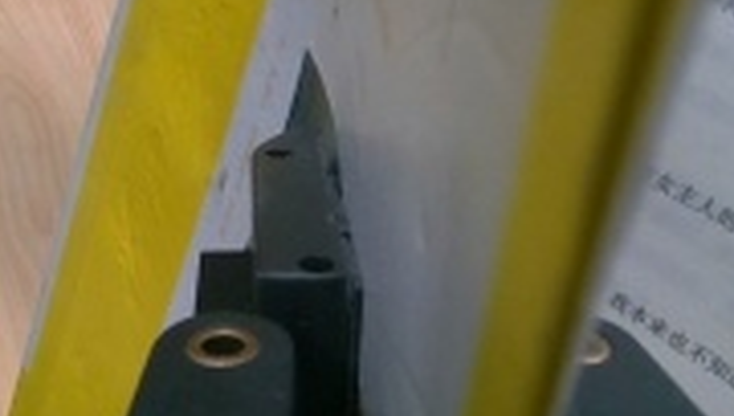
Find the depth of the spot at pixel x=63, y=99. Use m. 0.429 m.
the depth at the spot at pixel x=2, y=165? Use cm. 37.7 cm.
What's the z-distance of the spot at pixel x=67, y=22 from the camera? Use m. 0.491 m.
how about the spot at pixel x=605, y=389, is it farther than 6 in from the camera No.
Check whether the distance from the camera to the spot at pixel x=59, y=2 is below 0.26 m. No.
